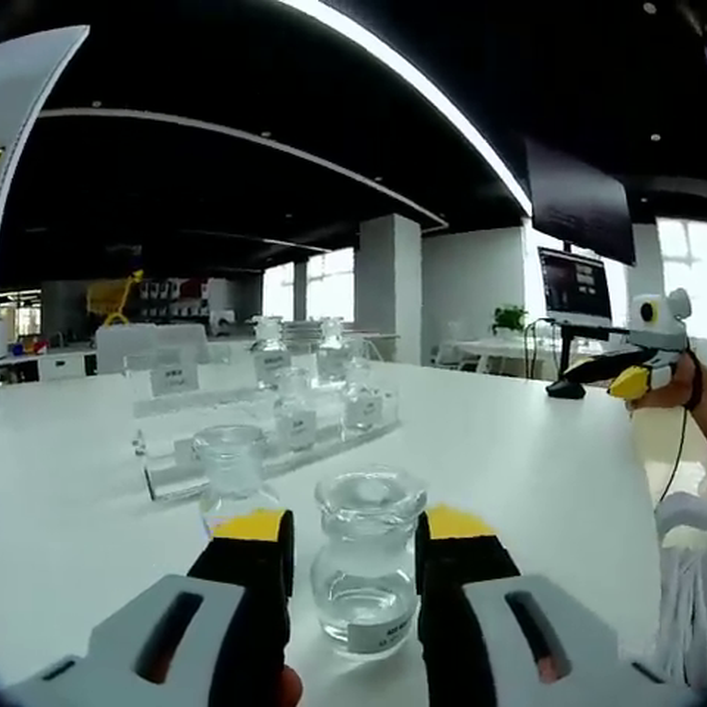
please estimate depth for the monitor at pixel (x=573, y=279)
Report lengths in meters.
~0.837 m.
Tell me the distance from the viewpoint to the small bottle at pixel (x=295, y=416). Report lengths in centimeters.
~32.3 cm.
